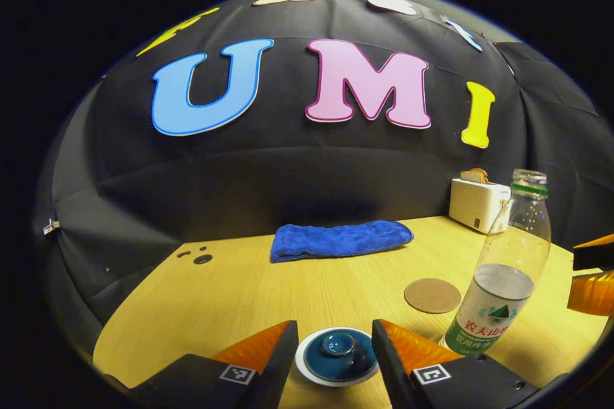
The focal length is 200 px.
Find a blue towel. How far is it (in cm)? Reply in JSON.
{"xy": [339, 239], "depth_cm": 51.4}
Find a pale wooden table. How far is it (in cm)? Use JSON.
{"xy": [253, 296], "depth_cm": 31.3}
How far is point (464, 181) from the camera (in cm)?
52.6
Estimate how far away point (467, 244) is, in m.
0.44
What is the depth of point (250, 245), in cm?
53.5
